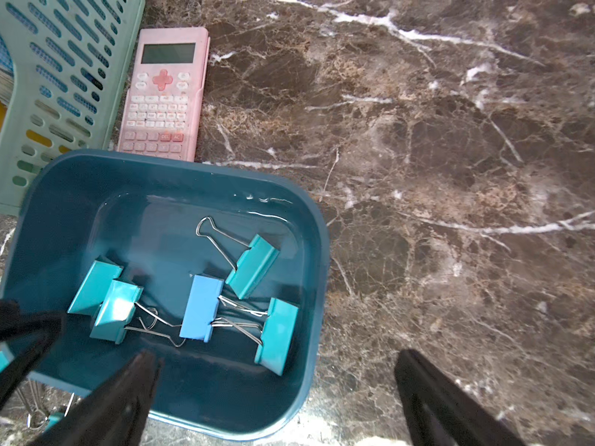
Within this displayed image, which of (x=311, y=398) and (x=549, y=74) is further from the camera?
(x=549, y=74)

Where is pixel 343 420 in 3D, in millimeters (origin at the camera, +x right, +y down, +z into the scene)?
(38, 156, 216)

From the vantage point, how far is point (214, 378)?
8.14 inches

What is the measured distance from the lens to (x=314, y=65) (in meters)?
0.260

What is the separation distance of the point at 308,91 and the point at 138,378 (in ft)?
0.840

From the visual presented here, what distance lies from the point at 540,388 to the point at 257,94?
0.341 metres

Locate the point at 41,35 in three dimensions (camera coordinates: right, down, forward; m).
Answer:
(-0.204, -0.140, 0.180)

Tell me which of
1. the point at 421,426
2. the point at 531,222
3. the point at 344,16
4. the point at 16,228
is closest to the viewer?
the point at 421,426

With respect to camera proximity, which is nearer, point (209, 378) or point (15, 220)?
point (209, 378)

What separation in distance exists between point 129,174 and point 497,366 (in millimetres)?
345

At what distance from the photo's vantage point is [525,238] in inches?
9.18

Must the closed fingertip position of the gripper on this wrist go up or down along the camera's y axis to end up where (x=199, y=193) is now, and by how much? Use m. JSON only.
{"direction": "up", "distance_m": 0.077}

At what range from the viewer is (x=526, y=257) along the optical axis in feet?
0.758

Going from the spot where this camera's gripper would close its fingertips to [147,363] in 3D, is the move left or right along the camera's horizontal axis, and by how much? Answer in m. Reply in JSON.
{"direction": "left", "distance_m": 0.045}

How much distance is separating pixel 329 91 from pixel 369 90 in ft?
0.127

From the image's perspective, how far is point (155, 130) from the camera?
0.239 meters

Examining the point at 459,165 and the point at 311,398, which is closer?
the point at 311,398

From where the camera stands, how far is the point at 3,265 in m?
0.240

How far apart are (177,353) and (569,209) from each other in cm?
36.1

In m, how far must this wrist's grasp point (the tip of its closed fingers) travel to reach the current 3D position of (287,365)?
0.124

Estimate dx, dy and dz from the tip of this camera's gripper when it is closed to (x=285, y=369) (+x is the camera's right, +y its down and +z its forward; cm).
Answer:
(-0.1, 6.1, 10.9)

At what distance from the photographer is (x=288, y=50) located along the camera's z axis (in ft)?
0.865

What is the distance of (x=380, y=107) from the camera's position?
252mm

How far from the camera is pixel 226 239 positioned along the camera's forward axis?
0.236 m

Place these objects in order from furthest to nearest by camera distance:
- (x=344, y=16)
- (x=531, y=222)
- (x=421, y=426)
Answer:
1. (x=344, y=16)
2. (x=531, y=222)
3. (x=421, y=426)

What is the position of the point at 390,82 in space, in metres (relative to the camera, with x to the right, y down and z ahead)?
(0.089, -0.128, 0.255)

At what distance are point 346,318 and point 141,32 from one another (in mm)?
347
